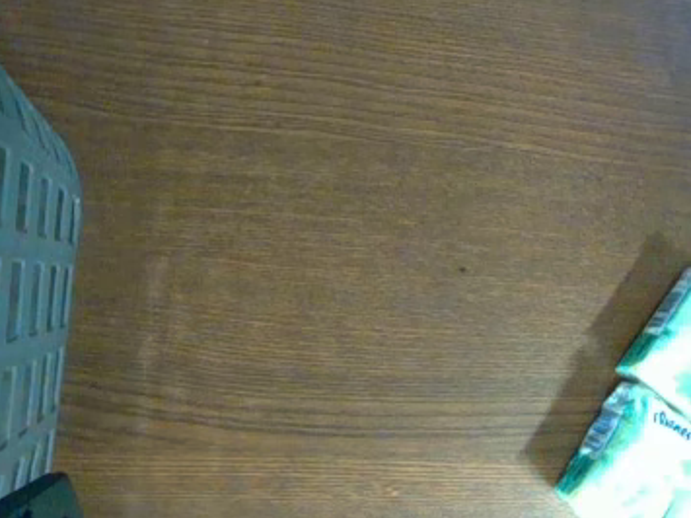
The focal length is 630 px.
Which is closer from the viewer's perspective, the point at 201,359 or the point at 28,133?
the point at 28,133

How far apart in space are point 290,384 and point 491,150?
0.566 feet

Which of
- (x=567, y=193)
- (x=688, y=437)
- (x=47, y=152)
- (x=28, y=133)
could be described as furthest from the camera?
(x=567, y=193)

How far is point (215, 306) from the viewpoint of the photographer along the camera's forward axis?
343 mm

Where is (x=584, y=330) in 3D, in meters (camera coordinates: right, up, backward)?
(0.139, -0.041, -0.355)

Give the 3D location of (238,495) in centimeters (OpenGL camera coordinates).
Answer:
(-5.7, -12.6, -33.8)

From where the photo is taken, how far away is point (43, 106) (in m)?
0.344

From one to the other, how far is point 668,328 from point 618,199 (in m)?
0.080

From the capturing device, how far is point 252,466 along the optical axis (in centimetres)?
33.9

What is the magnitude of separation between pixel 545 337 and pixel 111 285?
23.9 cm

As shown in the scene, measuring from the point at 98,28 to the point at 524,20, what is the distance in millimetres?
235

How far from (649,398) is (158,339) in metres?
0.265

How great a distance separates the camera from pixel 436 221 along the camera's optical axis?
354 millimetres

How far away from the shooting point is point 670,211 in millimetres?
363

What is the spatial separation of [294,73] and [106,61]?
0.099 meters

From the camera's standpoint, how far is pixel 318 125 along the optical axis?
1.158ft

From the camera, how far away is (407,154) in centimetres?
35.5

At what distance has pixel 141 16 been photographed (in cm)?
35.1

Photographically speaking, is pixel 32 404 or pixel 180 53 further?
pixel 180 53

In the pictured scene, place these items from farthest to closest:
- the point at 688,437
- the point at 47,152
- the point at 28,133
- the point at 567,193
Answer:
the point at 567,193 > the point at 688,437 > the point at 47,152 > the point at 28,133

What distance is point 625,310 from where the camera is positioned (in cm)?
35.8

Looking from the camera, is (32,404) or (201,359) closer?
(32,404)

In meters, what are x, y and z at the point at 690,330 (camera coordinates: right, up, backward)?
(0.188, -0.039, -0.329)
